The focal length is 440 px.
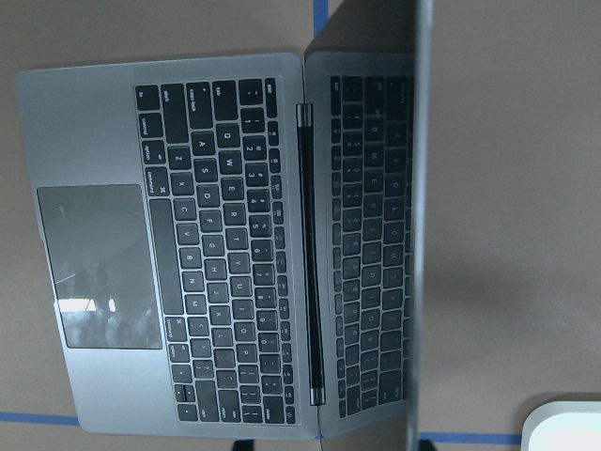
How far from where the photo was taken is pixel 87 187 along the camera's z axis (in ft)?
1.058

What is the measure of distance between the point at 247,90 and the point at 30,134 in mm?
167

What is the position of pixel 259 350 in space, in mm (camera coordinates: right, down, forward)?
(-31, 95, 336)

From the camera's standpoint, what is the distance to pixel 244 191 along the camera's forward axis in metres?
0.308

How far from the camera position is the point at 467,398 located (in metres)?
0.333

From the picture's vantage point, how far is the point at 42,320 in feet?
1.184

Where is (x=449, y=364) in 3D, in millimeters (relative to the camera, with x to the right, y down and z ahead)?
(112, 103, 328)

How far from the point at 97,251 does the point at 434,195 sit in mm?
253

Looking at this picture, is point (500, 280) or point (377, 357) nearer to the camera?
point (500, 280)

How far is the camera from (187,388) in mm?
352

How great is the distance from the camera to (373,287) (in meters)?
0.323

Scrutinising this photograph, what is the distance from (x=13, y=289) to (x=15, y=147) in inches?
4.62

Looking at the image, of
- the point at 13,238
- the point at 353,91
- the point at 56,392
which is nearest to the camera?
the point at 353,91

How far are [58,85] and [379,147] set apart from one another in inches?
9.11

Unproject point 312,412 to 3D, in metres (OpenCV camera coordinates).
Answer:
(0.009, 0.148, 0.347)

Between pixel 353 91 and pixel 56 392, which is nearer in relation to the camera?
pixel 353 91

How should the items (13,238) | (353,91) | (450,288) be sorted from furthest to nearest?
1. (13,238)
2. (450,288)
3. (353,91)

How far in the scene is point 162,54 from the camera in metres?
0.299

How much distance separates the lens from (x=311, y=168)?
303 millimetres

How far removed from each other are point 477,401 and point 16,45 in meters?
0.430

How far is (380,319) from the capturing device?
330mm

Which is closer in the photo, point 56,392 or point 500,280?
point 500,280

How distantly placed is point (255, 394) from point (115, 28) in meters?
0.288
